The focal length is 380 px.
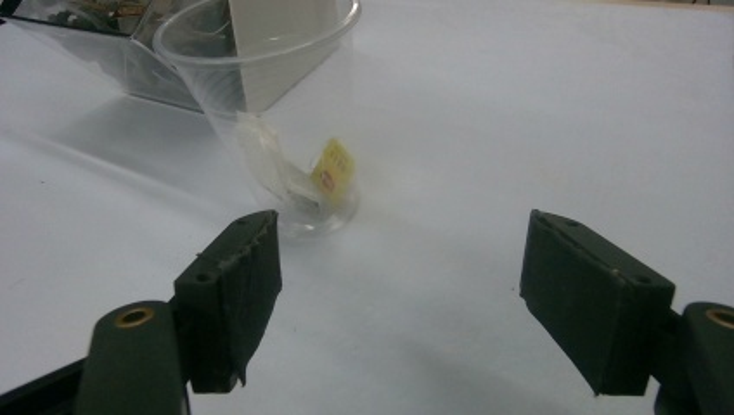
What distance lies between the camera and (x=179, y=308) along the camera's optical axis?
6.6 cm

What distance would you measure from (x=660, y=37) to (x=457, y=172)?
0.223 meters

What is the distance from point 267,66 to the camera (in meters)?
0.248

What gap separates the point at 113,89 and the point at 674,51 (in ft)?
1.413

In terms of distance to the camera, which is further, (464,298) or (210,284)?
(464,298)

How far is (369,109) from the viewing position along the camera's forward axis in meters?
0.251

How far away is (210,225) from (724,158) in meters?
0.267

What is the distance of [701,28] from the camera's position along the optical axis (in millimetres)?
288

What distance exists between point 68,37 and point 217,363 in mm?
229

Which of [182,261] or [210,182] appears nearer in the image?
[182,261]

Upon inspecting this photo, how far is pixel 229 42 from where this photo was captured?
226mm

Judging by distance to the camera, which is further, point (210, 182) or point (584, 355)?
point (210, 182)

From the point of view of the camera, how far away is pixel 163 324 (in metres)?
0.061

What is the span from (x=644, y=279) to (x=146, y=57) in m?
0.229

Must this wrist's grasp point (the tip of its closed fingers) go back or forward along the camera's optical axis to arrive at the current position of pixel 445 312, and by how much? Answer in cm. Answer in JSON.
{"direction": "forward", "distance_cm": 3.8}

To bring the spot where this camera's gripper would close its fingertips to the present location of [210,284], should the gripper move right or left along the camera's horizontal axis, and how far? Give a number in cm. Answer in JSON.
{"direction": "left", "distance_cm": 3.6}

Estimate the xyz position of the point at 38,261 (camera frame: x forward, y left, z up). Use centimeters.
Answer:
(18.6, 16.3, -2.7)

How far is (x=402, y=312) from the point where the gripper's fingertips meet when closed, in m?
0.053

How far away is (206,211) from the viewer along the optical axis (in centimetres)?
19.9

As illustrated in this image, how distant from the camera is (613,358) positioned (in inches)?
2.64

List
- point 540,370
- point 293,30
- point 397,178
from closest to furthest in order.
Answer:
point 540,370, point 397,178, point 293,30

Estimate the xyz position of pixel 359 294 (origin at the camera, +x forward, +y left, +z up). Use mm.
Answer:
(158, 3, -37)

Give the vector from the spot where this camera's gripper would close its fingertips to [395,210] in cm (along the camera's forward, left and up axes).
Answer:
(7.6, -0.6, 0.5)

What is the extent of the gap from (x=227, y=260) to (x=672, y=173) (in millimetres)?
218

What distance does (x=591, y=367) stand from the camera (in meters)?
0.071

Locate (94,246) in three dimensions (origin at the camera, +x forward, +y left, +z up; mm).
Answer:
(189, 138, -20)

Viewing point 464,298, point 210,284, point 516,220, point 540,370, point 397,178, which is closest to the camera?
point 210,284
